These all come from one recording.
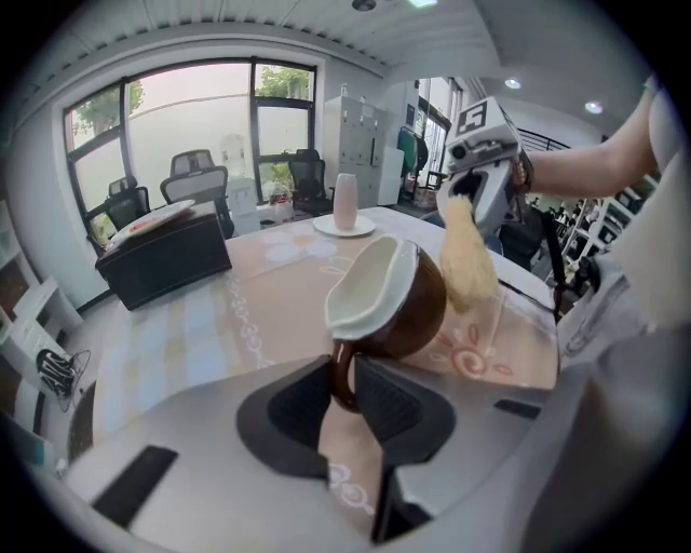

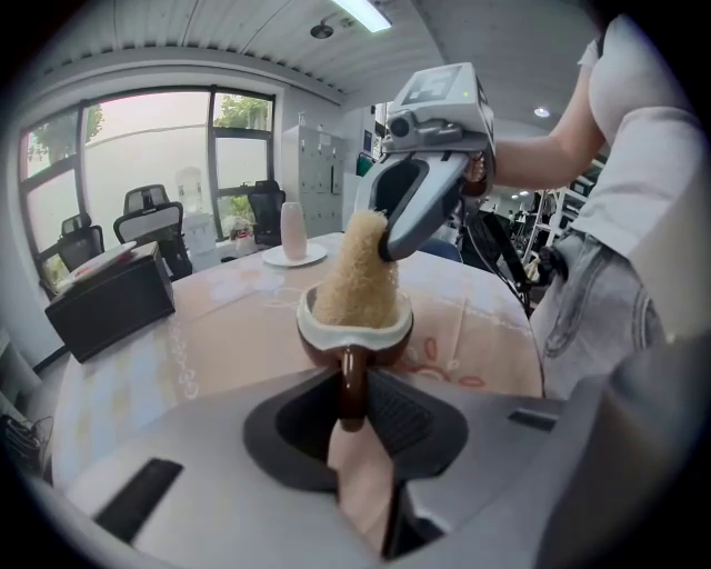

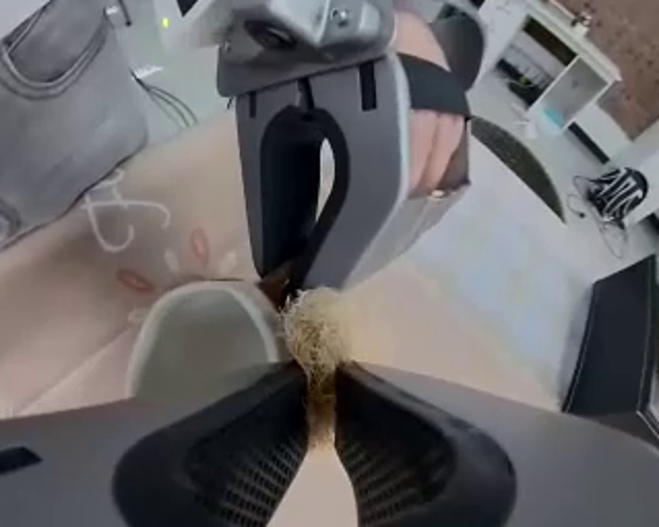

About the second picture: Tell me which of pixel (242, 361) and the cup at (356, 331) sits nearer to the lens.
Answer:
In the depth comparison of pixel (242, 361) and the cup at (356, 331), the closer one is the cup at (356, 331).
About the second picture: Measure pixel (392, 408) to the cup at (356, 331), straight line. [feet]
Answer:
The direct distance between pixel (392, 408) and the cup at (356, 331) works out to 0.2 ft.
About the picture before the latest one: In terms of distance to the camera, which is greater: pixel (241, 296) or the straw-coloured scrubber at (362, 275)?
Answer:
Between the straw-coloured scrubber at (362, 275) and pixel (241, 296), the one that lies farther from the camera is pixel (241, 296).
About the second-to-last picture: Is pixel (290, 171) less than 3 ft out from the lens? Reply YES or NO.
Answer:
NO
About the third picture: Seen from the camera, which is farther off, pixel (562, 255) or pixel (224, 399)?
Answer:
Ranking pixel (562, 255) and pixel (224, 399) by depth, the farther comes out as pixel (562, 255).
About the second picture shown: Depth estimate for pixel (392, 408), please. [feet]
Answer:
The range from the camera to pixel (392, 408) is 0.2 ft.
